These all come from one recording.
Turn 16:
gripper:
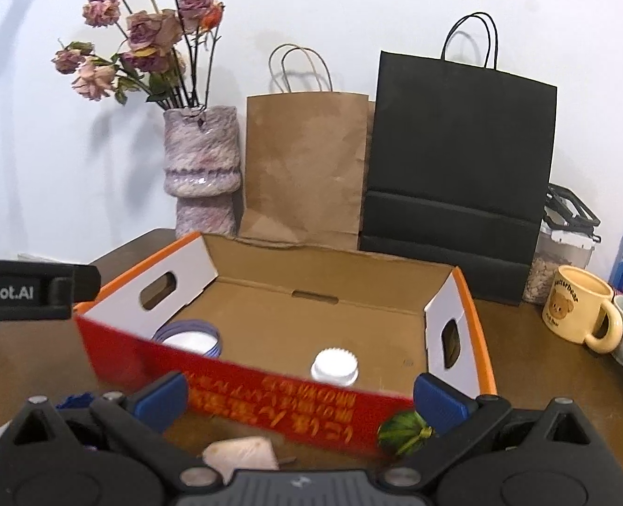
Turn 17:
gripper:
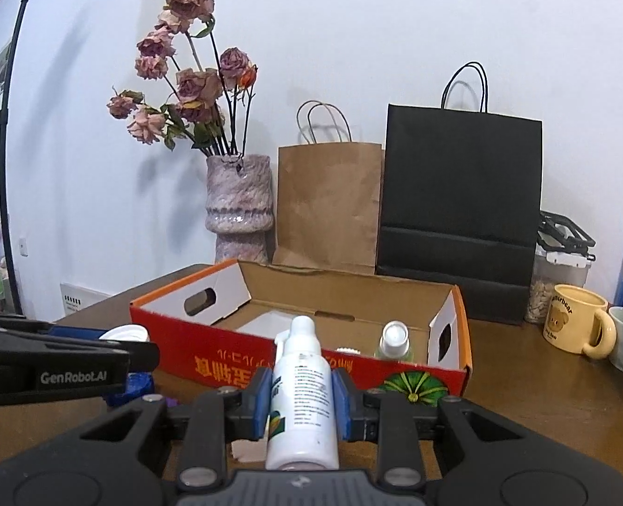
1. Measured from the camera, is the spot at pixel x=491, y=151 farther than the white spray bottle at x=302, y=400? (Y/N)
Y
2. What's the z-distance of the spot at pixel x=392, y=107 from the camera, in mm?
516
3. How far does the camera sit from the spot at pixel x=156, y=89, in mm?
795
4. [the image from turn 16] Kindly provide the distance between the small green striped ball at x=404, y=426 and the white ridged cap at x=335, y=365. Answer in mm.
104
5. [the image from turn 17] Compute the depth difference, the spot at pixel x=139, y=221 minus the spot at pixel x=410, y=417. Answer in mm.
817
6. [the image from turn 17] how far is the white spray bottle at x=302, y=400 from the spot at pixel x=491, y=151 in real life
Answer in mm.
496
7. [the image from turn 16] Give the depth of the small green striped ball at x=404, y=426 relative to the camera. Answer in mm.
195
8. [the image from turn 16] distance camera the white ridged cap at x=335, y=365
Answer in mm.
291
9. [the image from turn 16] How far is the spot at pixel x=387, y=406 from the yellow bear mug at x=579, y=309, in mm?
346
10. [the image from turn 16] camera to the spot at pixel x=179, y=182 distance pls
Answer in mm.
526
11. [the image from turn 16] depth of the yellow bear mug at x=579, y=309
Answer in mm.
351
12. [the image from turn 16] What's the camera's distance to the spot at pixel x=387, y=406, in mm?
191
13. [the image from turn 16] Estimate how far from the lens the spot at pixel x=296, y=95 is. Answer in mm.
512
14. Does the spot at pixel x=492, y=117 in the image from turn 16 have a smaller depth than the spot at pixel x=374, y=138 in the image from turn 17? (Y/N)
Y
